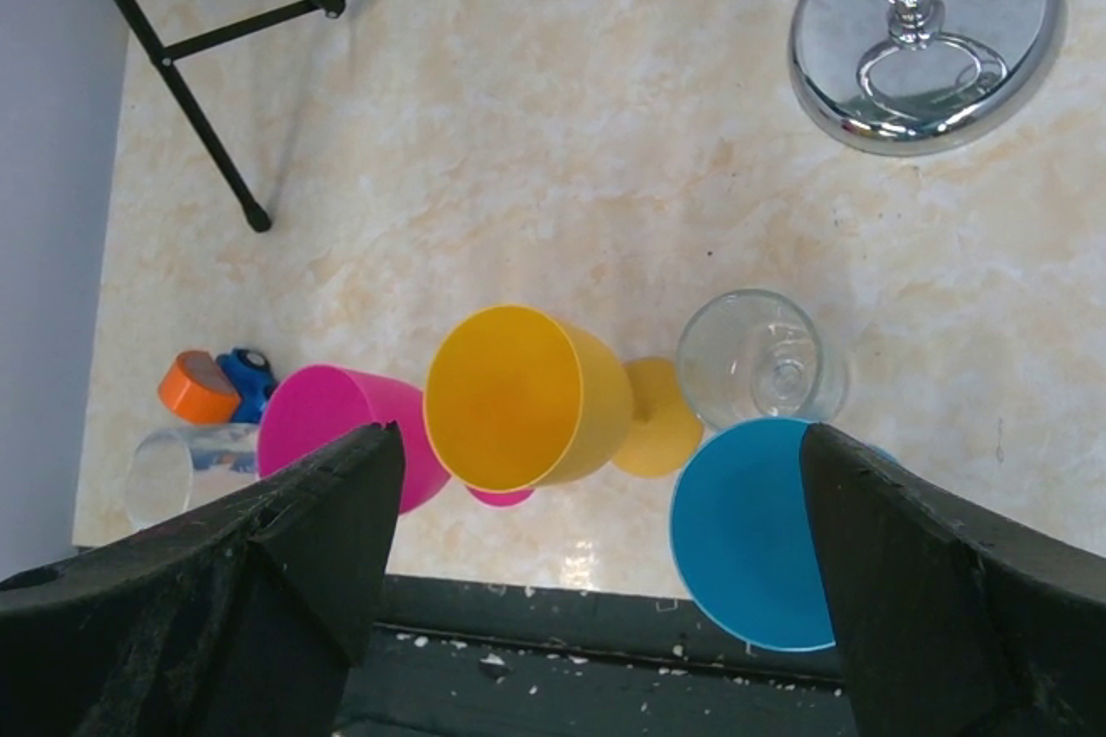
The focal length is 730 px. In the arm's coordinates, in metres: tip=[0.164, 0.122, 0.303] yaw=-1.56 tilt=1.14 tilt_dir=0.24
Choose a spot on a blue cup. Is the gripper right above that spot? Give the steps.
Blue cup: pixel (751, 527)
Spot straight below the gripper: (770, 467)
Error right in the image ≈ -0.010 m
Error up in the image ≈ -0.022 m
Image right, in the arm's axes = (cos(yaw), sin(yaw)) = (cos(-1.56), sin(-1.56)) = (0.011, -1.000)
Image up, in the arm's axes = (-sin(yaw), cos(yaw)) = (1.000, 0.011)
Move = error right × image right + error up × image up = -0.010 × (0.011, -1.000) + (-0.022) × (1.000, 0.011) = (-0.022, 0.010) m
New position = tip + move = (0.164, 0.122) + (-0.022, 0.010) = (0.142, 0.132) m
Distance to move = √((-0.022)² + 0.010²) = 0.024 m
Lined up (within 0.02 m)? 0.024 ≥ 0.02, so no
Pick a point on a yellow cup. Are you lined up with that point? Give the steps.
Yellow cup: pixel (516, 393)
Spot straight below the gripper: (770, 467)
Error right in the image ≈ -0.127 m
Error up in the image ≈ 0.038 m
Image right, in the arm's axes = (cos(yaw), sin(yaw)) = (cos(-1.56), sin(-1.56)) = (0.011, -1.000)
Image up, in the arm's axes = (-sin(yaw), cos(yaw)) = (1.000, 0.011)
Move = error right × image right + error up × image up = -0.127 × (0.011, -1.000) + 0.038 × (1.000, 0.011) = (0.037, 0.127) m
New position = tip + move = (0.164, 0.122) + (0.037, 0.127) = (0.201, 0.249) m
Distance to move = √(0.037² + 0.127²) = 0.132 m
Lined up (within 0.02 m)? 0.132 ≥ 0.02, so no
